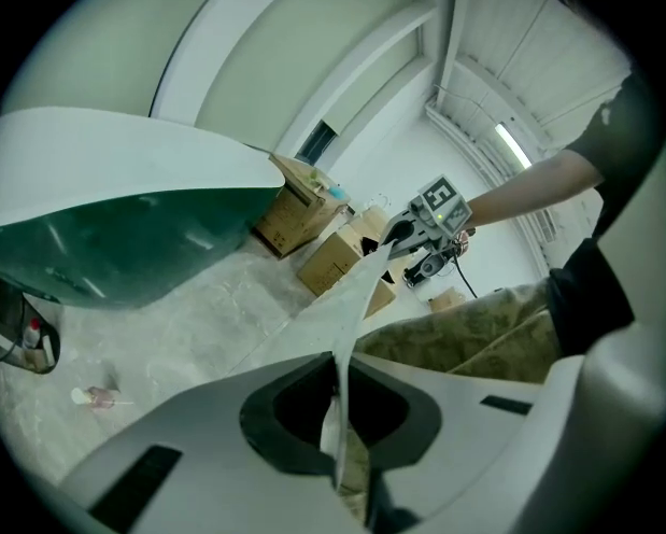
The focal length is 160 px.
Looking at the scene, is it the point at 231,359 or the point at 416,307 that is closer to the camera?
the point at 231,359

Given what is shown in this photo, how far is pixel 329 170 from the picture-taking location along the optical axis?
2.23 meters

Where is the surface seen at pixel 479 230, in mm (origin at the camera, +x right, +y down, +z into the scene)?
(3393, -860, 2982)

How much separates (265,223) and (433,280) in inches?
135.79

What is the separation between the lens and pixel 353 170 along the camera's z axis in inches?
112.01

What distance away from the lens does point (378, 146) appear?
2.90 metres

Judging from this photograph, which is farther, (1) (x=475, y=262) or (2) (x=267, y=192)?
(1) (x=475, y=262)

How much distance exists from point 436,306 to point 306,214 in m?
3.90

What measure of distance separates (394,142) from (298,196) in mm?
3479

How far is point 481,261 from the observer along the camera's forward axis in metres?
3.16

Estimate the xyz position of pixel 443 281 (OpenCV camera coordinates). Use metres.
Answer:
(2.729, 0.348, 3.540)

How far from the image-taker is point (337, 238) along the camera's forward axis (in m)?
1.02

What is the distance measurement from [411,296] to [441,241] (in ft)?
10.58

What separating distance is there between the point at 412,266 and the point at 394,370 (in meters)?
3.65

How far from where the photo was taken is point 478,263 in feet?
10.51

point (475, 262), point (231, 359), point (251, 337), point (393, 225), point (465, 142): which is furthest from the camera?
point (475, 262)

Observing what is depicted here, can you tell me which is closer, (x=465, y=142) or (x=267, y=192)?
(x=267, y=192)

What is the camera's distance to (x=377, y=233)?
136.0 centimetres

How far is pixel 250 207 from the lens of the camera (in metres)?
0.66

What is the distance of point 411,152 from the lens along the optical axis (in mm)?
2979

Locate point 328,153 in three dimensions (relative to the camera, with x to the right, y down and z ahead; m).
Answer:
(-0.066, -1.677, 2.125)

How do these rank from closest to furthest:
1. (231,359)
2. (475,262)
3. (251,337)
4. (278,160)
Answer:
(231,359), (251,337), (278,160), (475,262)

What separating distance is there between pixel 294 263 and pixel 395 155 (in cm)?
345.5
